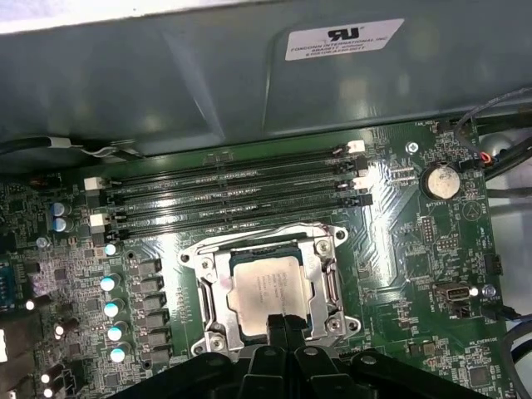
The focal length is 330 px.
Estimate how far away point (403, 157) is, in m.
0.20
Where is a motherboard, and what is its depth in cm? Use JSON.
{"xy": [122, 253], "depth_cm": 19.6}
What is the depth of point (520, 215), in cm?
21.9
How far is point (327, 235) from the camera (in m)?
0.20
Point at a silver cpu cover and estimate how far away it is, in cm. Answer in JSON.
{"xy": [253, 274], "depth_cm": 19.1}
